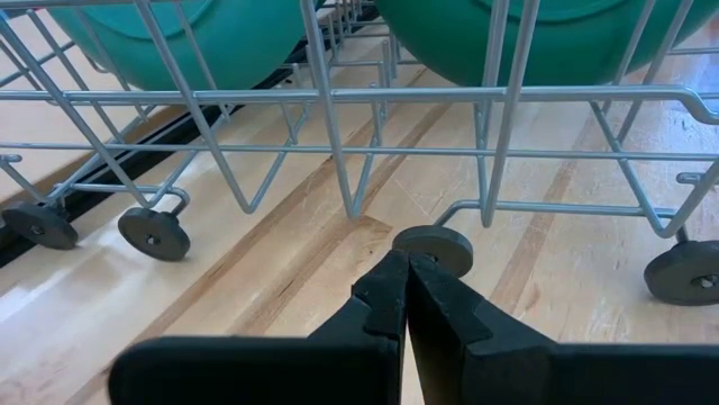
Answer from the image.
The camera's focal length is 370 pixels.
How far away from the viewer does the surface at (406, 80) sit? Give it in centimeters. Approximately 38.4 cm
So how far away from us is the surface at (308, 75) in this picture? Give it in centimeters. Approximately 41.8 cm
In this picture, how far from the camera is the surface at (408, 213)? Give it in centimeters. Approximately 25.2 cm
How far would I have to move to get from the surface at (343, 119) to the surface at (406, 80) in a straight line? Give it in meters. Approximately 0.089 m
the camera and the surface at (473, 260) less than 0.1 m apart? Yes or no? No
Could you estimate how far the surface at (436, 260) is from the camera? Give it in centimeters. Approximately 20.6 cm
